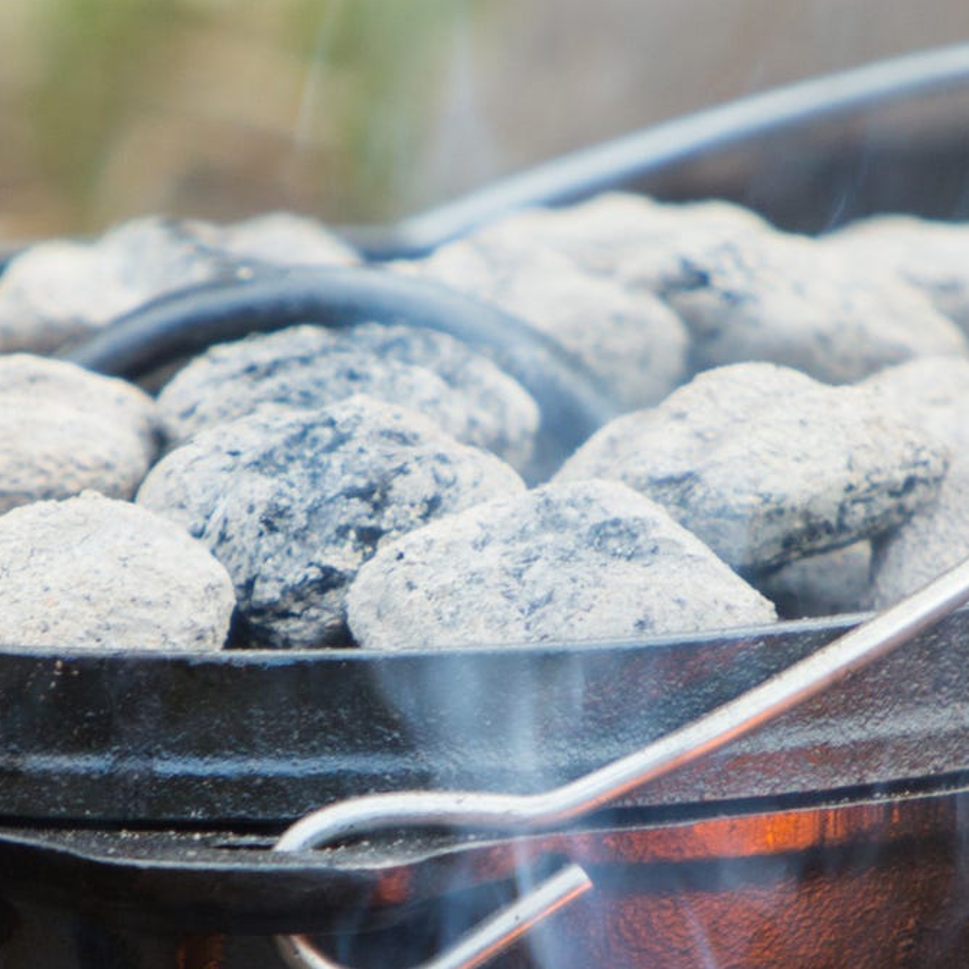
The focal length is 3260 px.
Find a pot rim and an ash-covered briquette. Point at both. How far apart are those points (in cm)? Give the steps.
Pot rim: at (264, 707), depth ≈ 41.5 cm
Ash-covered briquette: at (550, 574), depth ≈ 43.9 cm
Gap across the image ≈ 4.2 cm
Depth gap = 43.9 − 41.5 = 2.4 cm
Distance = √(gap across the image² + depth gap²) = √(4.2² + 2.4²) = 4.8 cm
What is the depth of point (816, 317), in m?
0.535
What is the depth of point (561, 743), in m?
0.416
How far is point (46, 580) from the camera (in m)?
0.442
